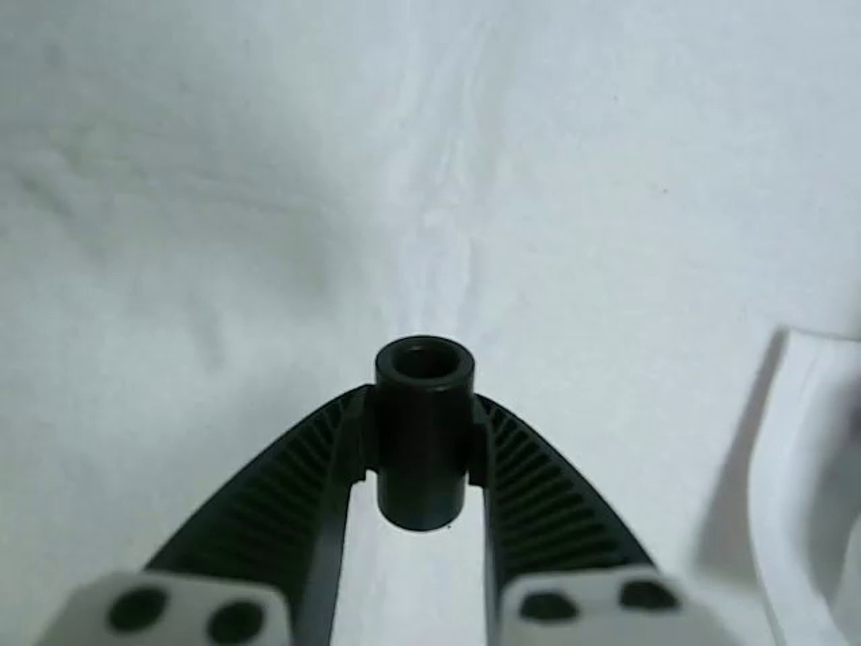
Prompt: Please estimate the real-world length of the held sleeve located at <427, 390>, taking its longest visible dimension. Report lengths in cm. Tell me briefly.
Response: Looks like 4.3 cm.

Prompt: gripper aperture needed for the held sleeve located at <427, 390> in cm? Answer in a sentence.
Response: I'd put it at 2.1 cm.

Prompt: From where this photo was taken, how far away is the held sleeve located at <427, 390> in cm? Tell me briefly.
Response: Approximately 11.8 cm.

